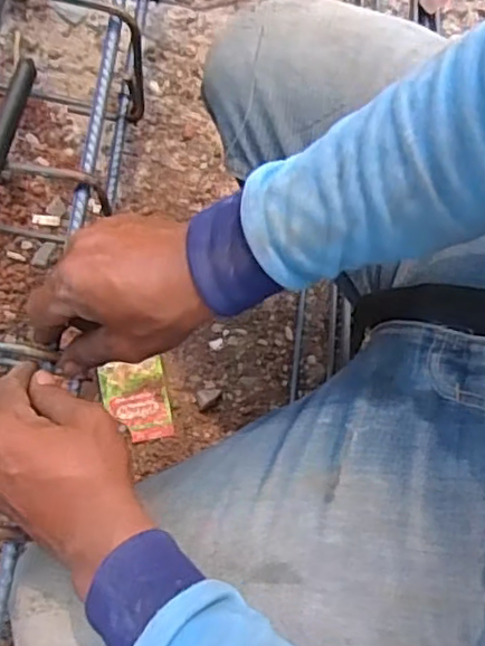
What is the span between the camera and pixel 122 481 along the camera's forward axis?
1.216ft

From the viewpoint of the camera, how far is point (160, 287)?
1.216 ft

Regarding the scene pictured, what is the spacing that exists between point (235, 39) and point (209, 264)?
231mm

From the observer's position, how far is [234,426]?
688mm

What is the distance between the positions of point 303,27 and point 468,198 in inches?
9.43

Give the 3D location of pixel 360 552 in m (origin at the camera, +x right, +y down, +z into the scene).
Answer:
(0.065, 0.127, 0.362)

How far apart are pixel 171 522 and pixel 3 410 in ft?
0.404

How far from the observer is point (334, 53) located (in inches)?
18.52

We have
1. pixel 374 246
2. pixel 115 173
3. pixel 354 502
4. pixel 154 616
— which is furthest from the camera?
pixel 115 173

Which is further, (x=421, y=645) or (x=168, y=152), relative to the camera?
(x=168, y=152)

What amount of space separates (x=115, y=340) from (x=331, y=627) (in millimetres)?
203

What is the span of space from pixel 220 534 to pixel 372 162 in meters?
0.226

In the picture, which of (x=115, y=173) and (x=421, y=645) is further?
(x=115, y=173)

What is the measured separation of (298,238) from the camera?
34.0 cm

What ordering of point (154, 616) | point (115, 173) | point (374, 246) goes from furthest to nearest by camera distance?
point (115, 173), point (374, 246), point (154, 616)

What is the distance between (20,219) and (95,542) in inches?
19.01

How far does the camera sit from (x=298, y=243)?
0.342 meters

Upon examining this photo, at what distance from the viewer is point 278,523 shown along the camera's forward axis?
0.382 m

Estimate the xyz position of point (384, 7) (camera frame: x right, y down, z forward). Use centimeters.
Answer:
(17.1, -37.5, 84.6)

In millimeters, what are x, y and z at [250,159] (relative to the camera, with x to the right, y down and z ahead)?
(6, -119, 511)

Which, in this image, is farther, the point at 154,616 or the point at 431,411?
the point at 431,411

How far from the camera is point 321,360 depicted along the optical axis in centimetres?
71.2

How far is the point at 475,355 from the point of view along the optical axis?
386mm
